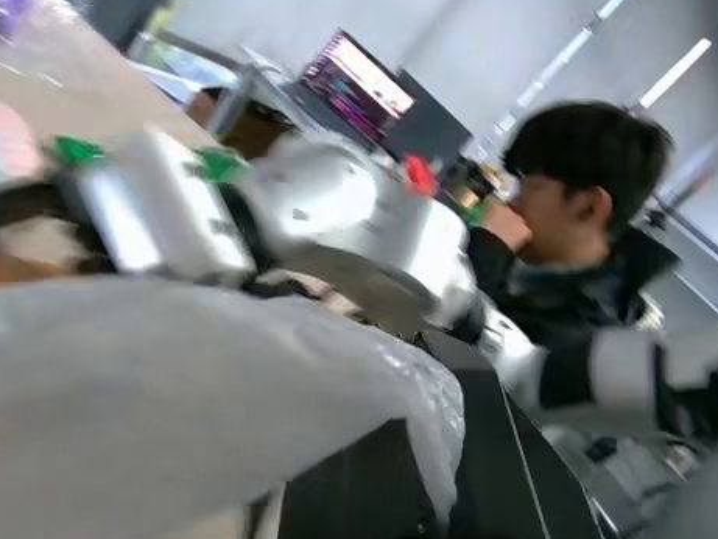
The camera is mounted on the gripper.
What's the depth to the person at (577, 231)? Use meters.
1.016m
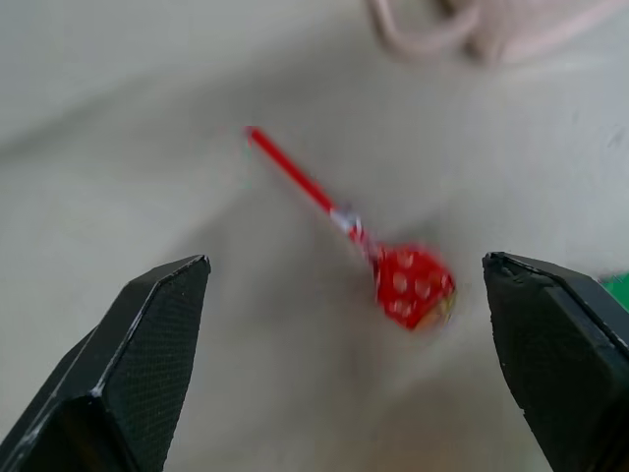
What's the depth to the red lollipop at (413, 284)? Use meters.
0.108m
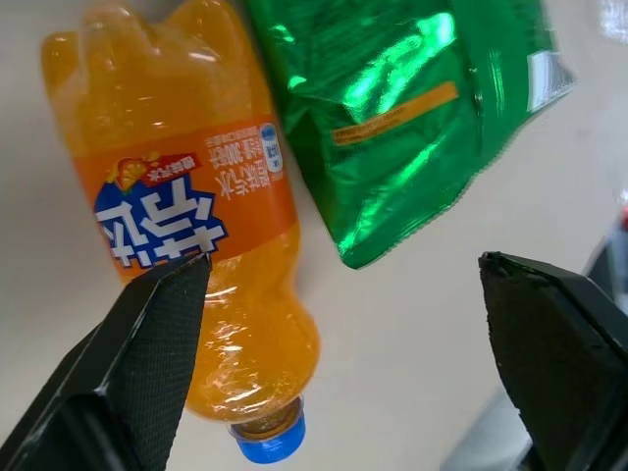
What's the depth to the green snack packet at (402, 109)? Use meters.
0.134m
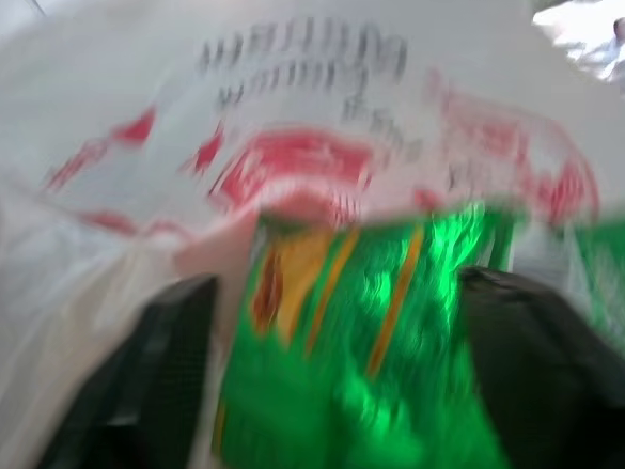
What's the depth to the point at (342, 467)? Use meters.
0.110m
